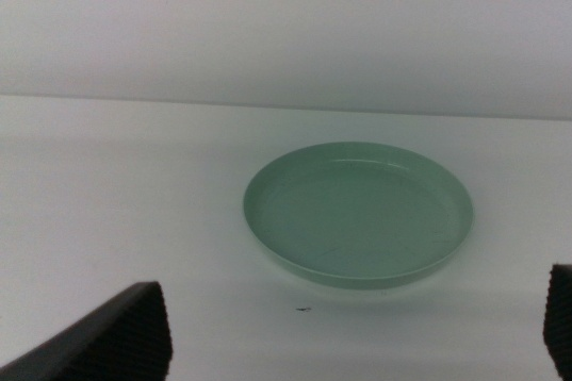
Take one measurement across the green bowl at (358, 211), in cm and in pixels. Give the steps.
Physical size: about 18.9 cm
Edge pixels: (245, 215), (472, 215)
Apparent size = 472 - 245 = 227 px
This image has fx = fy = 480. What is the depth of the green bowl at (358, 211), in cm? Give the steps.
Distance = focal length * physical size / apparent size = 480 * 18.9 / 227 = 40.0 cm
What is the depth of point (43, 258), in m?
0.350
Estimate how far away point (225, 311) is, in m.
0.321
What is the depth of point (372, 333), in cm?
31.3
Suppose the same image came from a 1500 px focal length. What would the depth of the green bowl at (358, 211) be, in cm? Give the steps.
Distance = focal length * physical size / apparent size = 1500 * 18.9 / 227 = 124.9 cm
